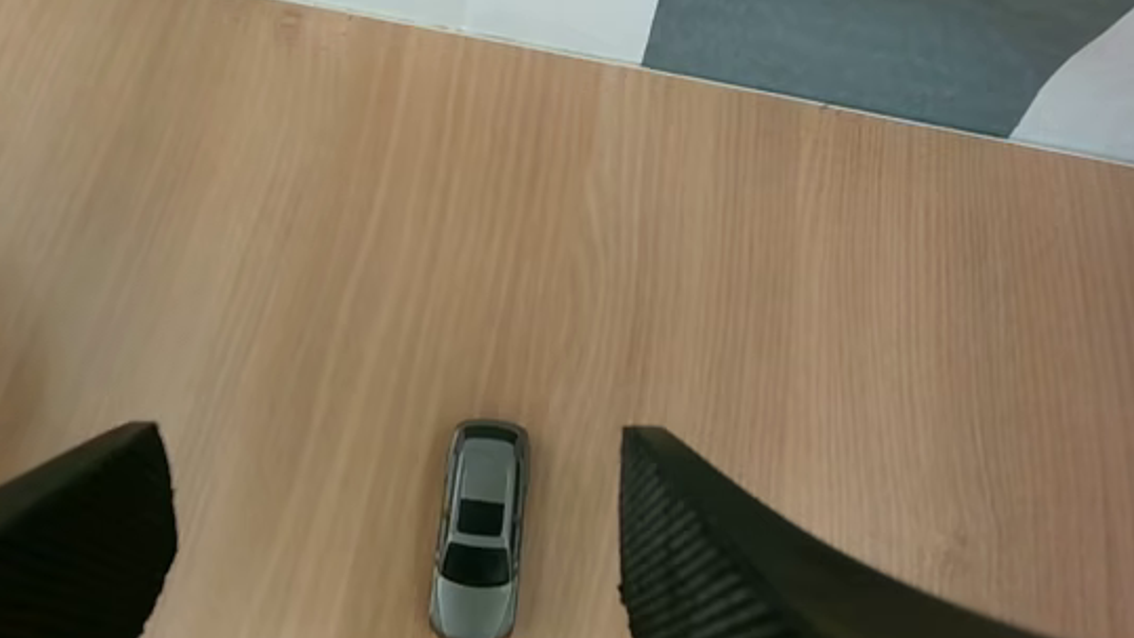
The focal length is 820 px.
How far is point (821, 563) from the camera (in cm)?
7.5
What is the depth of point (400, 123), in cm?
32.4
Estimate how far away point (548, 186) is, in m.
0.316
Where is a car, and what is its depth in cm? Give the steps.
Location: (482, 561)
Endpoints: (438, 530), (520, 537)
Span in pixels = √((520 − 438)² + (537 − 530)²) = 82 px
Actual span ≈ 2.5 cm
Distance = focal length × actual span / span in pixels = 820 × 2.5 / 82 = 25.0 cm
